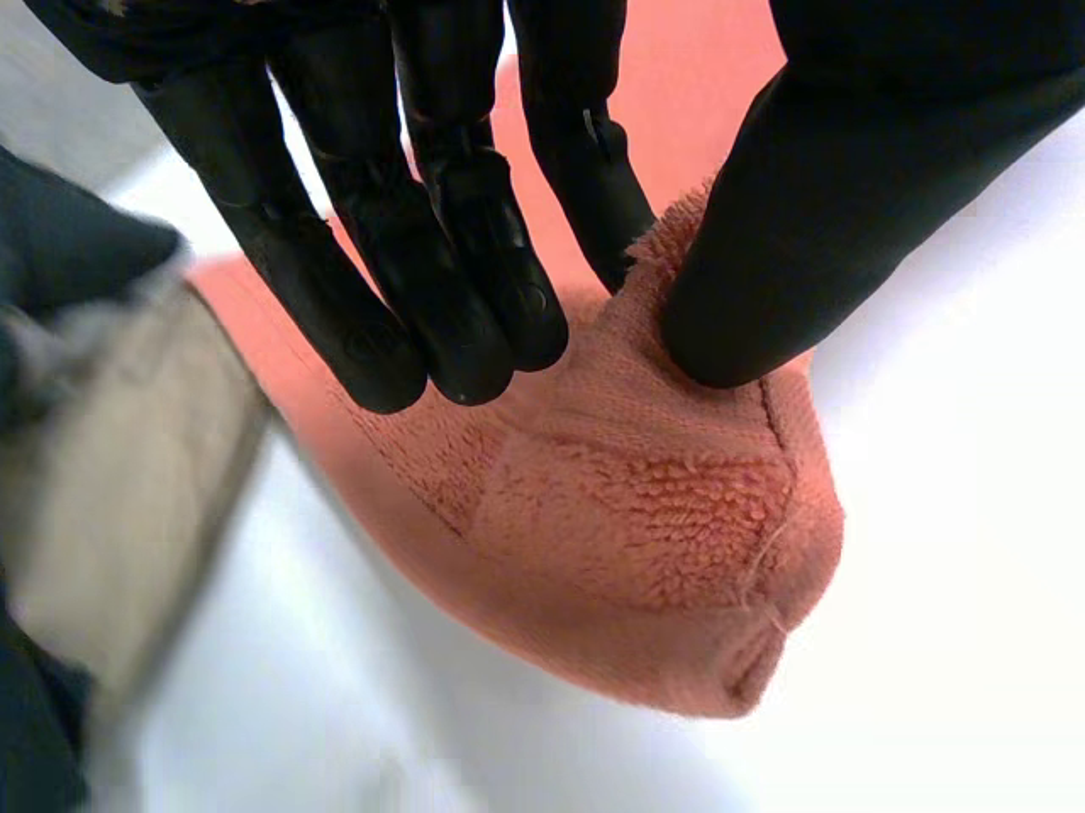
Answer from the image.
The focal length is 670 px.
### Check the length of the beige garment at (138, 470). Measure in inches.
I'd say 5.4 in.

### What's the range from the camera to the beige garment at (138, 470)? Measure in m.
0.258 m.

